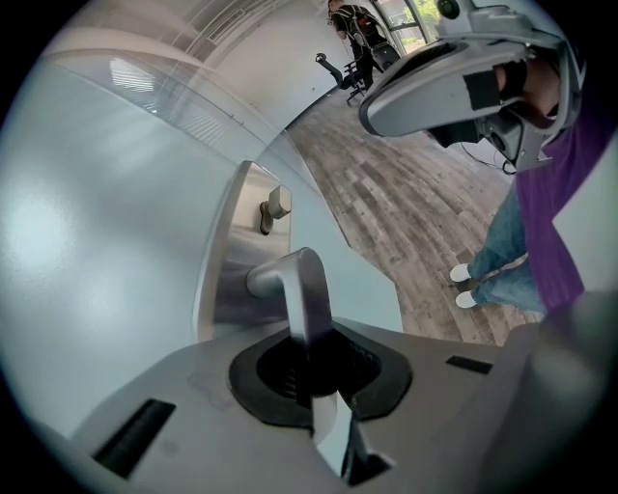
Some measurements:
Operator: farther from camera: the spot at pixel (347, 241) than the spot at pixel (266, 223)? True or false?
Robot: True
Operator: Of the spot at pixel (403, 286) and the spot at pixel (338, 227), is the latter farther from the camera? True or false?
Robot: True
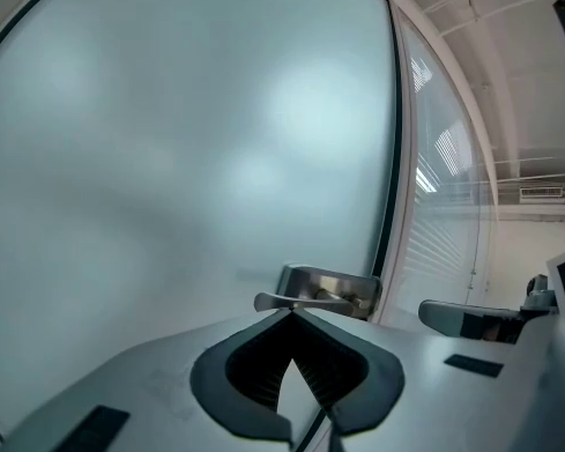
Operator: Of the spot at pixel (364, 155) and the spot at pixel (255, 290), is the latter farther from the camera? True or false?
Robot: False
